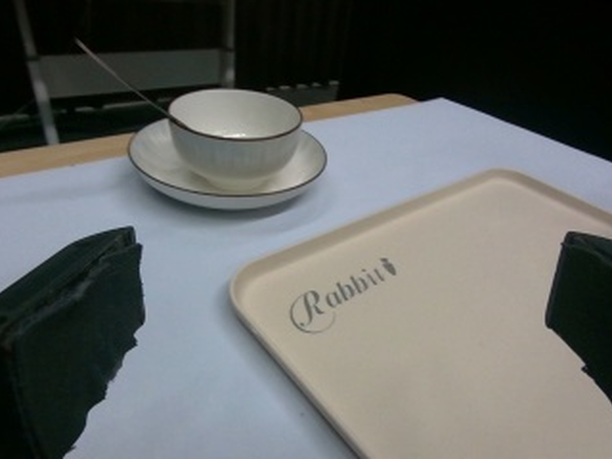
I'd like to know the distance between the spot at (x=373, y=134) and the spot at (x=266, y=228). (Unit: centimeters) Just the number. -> 26.9
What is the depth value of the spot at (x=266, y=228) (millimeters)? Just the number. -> 344
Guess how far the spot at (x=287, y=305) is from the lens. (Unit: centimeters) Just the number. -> 26.9
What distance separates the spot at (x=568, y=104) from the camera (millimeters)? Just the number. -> 1046
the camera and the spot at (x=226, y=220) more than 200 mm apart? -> yep
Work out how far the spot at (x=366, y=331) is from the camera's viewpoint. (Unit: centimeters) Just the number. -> 25.9
